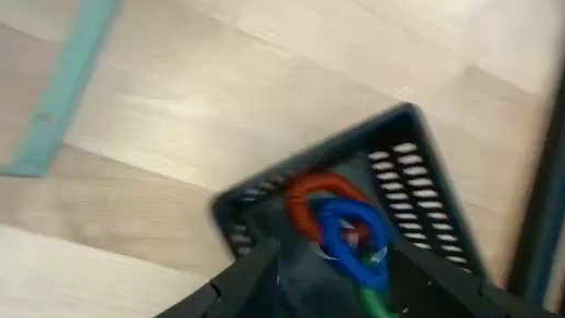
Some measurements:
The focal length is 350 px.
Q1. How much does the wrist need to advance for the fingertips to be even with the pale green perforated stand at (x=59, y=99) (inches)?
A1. 3.6 inches

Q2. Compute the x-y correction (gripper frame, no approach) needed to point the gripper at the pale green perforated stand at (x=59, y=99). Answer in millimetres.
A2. left: 138 millimetres and up: 38 millimetres

